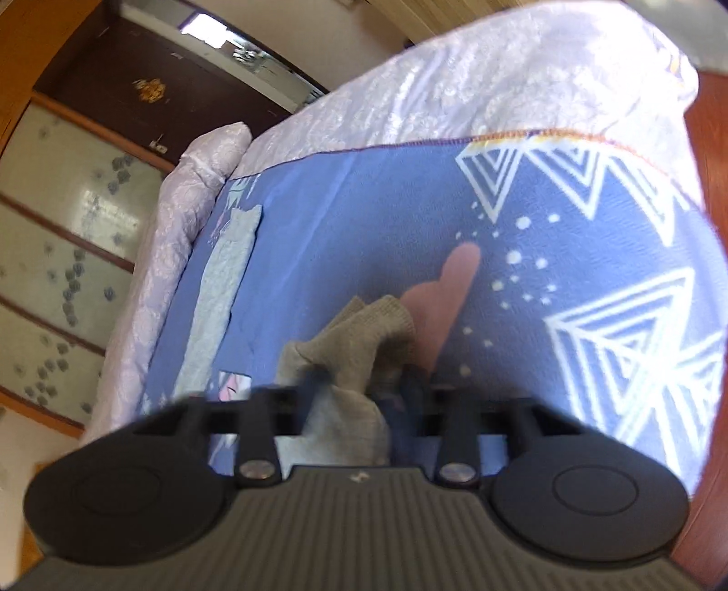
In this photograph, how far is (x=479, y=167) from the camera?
0.163 meters

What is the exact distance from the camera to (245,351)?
1.042 ft

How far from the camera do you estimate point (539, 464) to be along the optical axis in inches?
2.10

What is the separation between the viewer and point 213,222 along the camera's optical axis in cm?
77.8

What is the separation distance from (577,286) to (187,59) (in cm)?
307.2

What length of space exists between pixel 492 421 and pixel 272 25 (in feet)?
6.848

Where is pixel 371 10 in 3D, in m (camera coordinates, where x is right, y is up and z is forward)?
(0.079, 1.220, 1.093)

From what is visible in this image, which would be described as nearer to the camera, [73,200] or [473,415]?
[473,415]

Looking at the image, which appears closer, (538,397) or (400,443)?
(538,397)

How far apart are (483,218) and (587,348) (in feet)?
0.253

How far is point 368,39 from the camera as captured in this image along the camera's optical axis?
129.3 centimetres

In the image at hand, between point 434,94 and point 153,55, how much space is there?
2.915 meters

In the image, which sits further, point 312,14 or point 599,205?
point 312,14

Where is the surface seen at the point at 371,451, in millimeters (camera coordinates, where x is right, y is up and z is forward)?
(7, -60, 118)

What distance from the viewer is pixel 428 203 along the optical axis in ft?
0.622

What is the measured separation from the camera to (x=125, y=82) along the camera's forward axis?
177.2 centimetres

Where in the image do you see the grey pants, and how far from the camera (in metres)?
(359,350), 0.125 metres

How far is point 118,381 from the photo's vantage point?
82.9 cm
